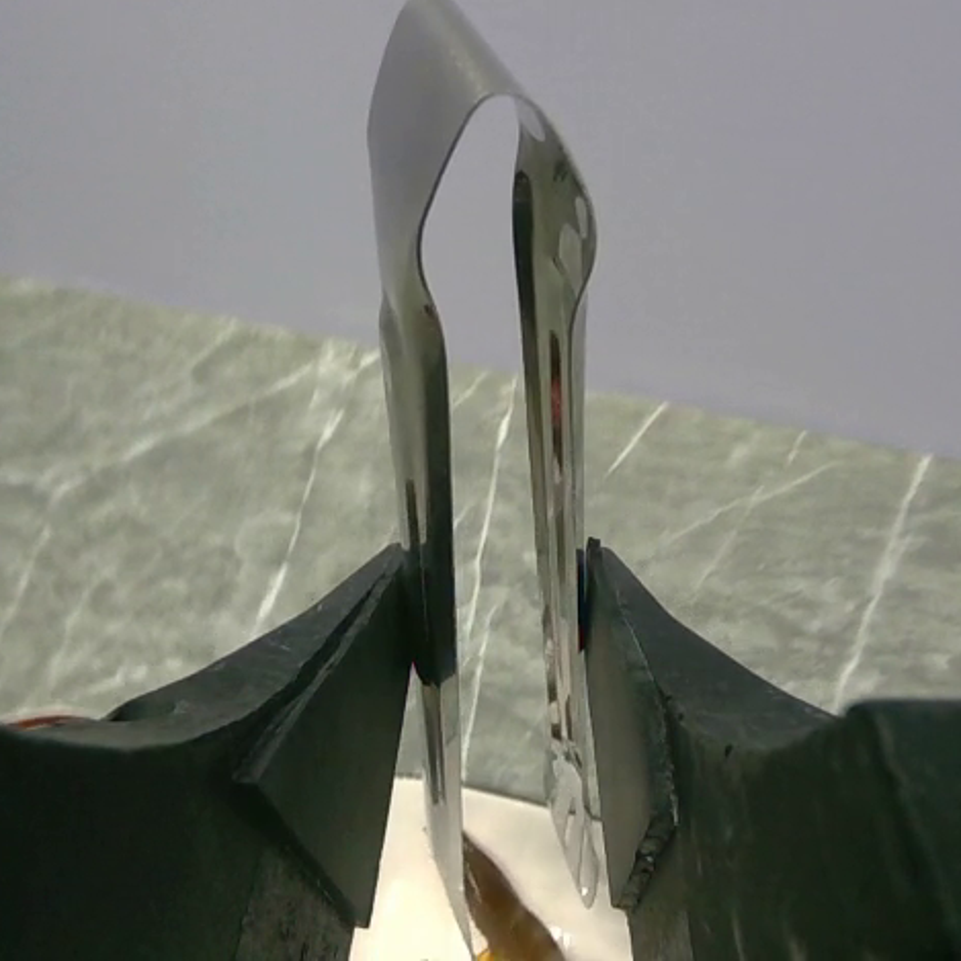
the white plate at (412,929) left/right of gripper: left
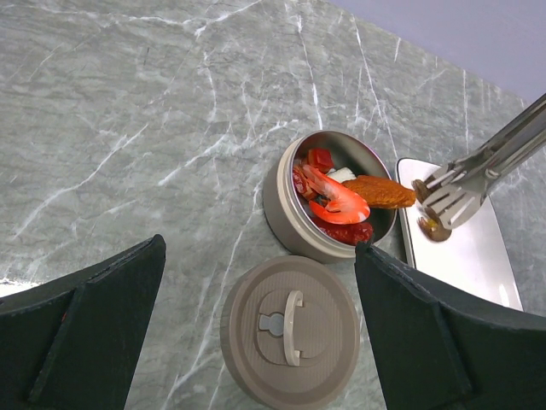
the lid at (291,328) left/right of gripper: right
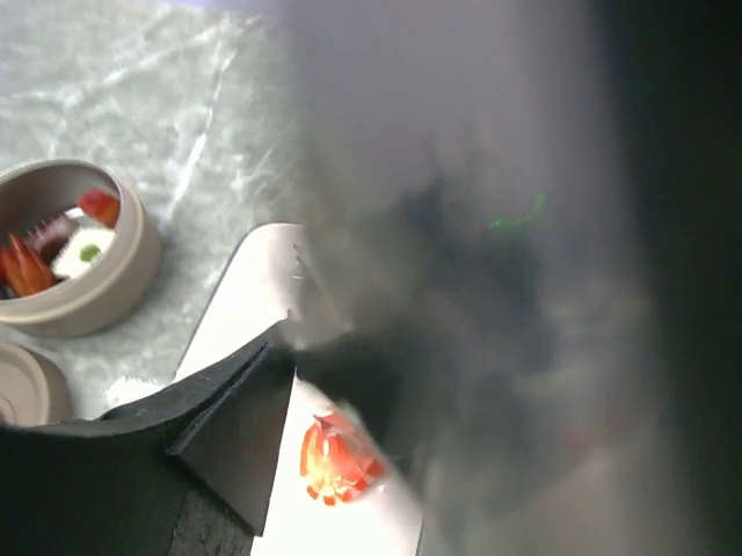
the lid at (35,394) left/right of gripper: left
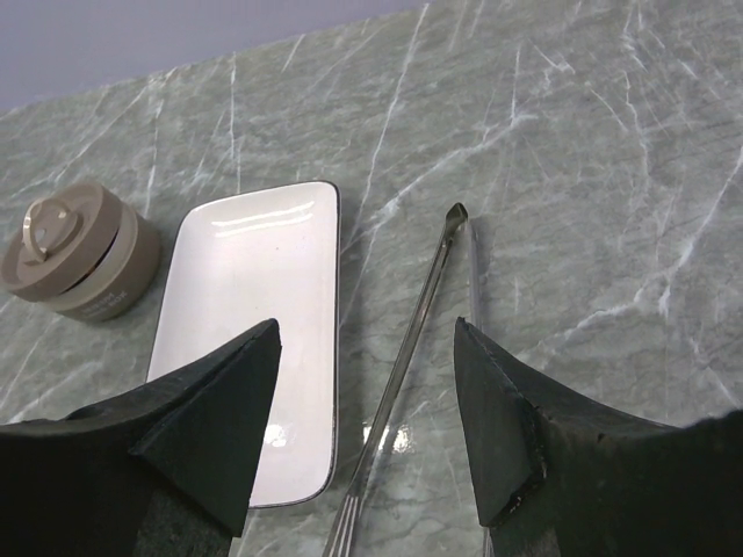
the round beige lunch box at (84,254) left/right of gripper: left
